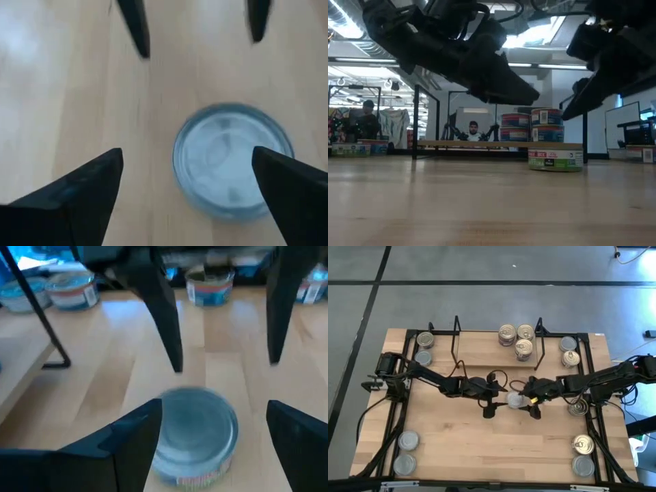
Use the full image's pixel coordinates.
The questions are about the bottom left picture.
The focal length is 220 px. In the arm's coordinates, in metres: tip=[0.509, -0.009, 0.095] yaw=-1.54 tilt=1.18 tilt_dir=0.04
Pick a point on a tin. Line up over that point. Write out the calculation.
Tin: at (196, 434)
Where the gripper would land: (213, 470)
Offset right in the image ≈ -0.012 m
Offset up in the image ≈ 0.025 m
Image right, in the arm's axes = (cos(yaw), sin(yaw)) = (cos(-1.54), sin(-1.54)) = (0.031, -1.000)
Image up, in the arm's axes = (-sin(yaw), cos(yaw)) = (1.000, 0.031)
Move = offset right × image right + offset up × image up = -0.012 × (0.031, -1.000) + 0.025 × (1.000, 0.031) = (0.025, 0.013) m
New position = tip + move = (0.509, -0.009) + (0.025, 0.013) = (0.534, 0.004) m
Length of the move = √(0.025² + 0.013²) = 0.028 m
Lined up before the move (within 0.02 m)? 0.028 ≥ 0.02, so no
